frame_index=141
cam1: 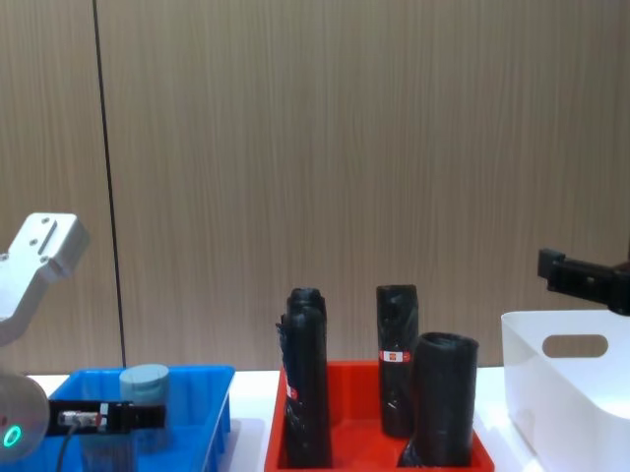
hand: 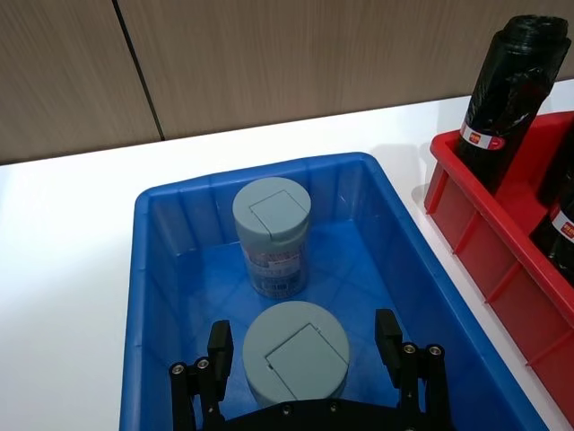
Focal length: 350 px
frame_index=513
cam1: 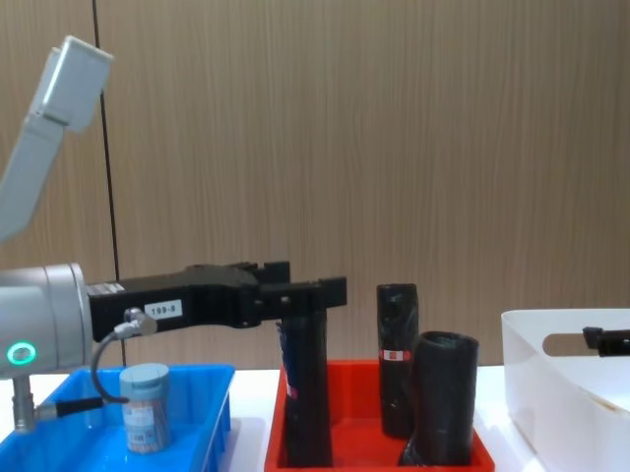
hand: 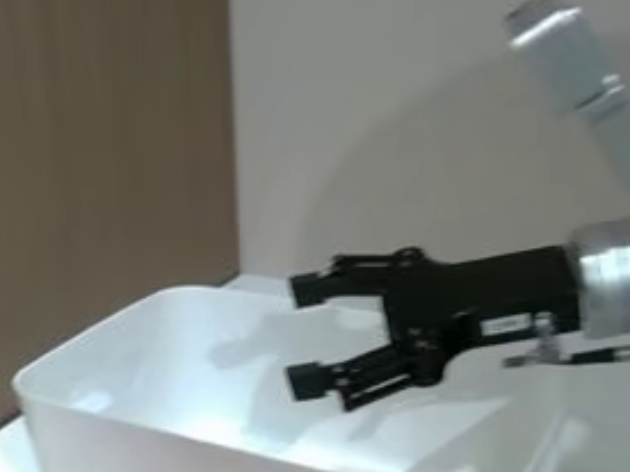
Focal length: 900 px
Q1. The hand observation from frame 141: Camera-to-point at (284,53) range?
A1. About 14.7 in.

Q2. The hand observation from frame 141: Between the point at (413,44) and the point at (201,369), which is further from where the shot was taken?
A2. Looks like the point at (413,44).

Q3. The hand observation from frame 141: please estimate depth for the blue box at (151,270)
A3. The blue box at (151,270) sits about 8.2 in away.

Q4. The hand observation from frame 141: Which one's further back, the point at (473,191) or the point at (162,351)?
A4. The point at (473,191), it's more distant.

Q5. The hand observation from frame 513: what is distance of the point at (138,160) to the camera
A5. 32.4 in or so.

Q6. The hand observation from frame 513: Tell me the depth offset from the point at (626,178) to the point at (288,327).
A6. The gap is 8.3 in.

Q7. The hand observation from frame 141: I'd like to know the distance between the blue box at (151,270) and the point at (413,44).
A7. The distance is about 14.6 in.

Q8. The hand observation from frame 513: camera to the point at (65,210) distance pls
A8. That's 28.9 in.

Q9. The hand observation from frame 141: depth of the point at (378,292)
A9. Approximately 10.3 in.

